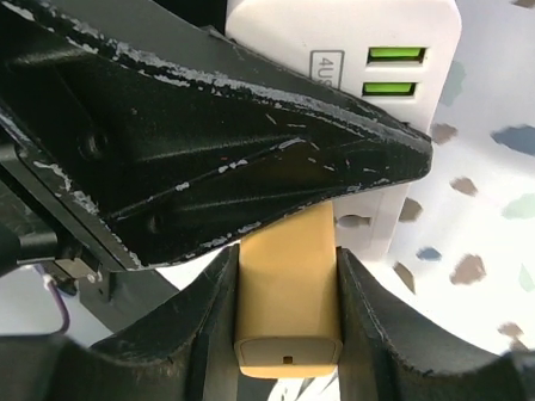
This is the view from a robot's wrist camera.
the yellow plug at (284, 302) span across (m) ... 0.025
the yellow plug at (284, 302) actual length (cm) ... 4.3
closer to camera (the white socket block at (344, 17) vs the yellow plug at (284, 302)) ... white socket block
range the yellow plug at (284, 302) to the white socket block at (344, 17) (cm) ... 6.7
